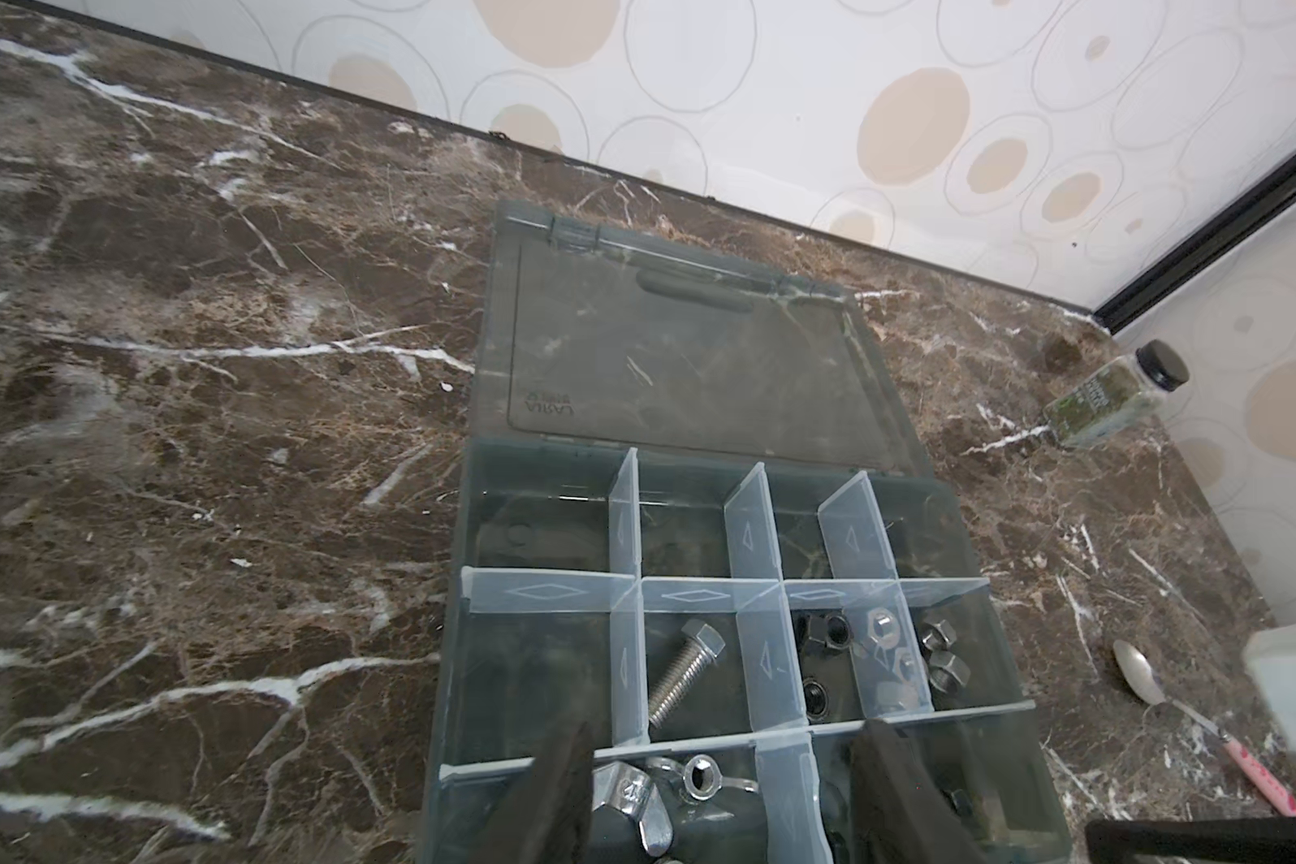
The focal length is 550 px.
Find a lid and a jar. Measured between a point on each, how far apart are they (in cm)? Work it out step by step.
Lid: at (648, 341), depth: about 38.9 cm
Jar: at (1125, 392), depth: about 47.7 cm
Gap in the image plane: about 40.5 cm
Depth gap = 47.7 - 38.9 = 8.8 cm
Total distance = sqrt(gap in the image plane^2 + depth gap^2) = sqrt(40.5^2 + 8.8^2) = 41.4 cm
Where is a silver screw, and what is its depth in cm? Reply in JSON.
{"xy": [702, 650], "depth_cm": 27.5}
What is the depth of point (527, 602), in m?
0.26
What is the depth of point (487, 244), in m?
0.38
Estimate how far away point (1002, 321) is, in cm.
60.7
